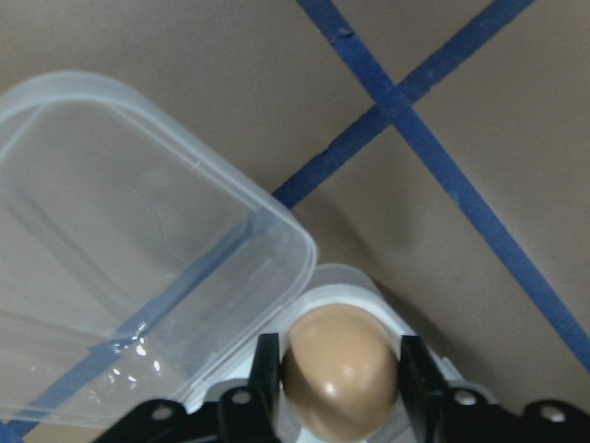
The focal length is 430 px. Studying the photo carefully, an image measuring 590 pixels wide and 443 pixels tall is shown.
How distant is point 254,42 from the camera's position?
16.4 cm

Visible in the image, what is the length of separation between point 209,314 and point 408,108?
120 millimetres

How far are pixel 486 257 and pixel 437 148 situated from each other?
0.053 metres

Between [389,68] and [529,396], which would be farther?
[529,396]

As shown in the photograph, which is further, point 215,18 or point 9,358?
point 9,358

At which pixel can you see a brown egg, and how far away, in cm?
(340, 372), 13.3 cm

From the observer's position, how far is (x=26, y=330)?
0.618ft

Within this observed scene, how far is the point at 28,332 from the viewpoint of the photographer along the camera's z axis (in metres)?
0.188

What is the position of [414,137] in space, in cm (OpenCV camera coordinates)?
(4.7, -3.4, 17.3)

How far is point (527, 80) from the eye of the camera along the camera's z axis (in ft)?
0.550

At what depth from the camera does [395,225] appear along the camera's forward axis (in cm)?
18.1

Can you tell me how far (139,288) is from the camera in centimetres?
18.4

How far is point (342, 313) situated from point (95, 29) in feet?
0.461

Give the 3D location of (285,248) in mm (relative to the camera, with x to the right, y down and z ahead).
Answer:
(-6, 11, 181)

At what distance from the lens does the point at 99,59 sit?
16.5cm

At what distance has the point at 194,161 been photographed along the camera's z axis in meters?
0.172

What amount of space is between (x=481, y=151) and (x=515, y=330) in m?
0.083
